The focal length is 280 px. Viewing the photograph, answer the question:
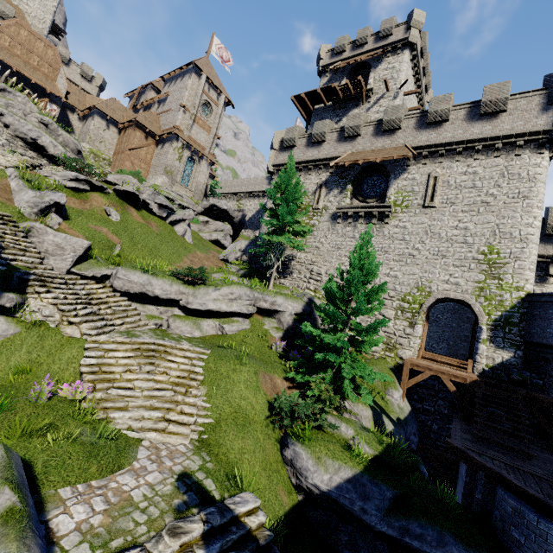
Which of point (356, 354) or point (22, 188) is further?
point (22, 188)

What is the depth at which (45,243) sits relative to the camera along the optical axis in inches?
490

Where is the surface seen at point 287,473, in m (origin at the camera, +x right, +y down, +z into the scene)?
(0.33, 6.09, 8.52)

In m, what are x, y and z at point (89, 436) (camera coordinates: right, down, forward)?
(-4.59, 3.93, 6.78)

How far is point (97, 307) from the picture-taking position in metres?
11.8

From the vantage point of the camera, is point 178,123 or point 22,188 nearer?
point 22,188

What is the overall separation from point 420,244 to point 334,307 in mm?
10007

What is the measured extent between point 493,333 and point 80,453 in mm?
18821

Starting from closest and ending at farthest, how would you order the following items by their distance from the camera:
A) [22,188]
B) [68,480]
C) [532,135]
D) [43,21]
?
[68,480], [22,188], [532,135], [43,21]

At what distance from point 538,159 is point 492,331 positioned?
405 inches

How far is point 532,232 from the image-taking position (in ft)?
50.6

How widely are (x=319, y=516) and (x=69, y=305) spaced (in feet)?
36.1

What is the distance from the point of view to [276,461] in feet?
28.0

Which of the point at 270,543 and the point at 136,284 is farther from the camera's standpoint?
the point at 136,284

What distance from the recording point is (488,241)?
1634 centimetres

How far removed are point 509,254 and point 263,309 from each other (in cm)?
1433

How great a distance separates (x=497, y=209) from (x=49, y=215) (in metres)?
24.9

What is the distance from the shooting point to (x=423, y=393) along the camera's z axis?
15773mm

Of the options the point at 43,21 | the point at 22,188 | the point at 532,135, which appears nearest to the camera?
the point at 22,188

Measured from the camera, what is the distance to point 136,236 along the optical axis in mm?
19078

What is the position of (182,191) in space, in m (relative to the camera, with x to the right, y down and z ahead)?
(-11.46, -10.41, 33.81)

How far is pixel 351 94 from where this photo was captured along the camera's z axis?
97.4 feet

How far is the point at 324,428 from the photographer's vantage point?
9.64m
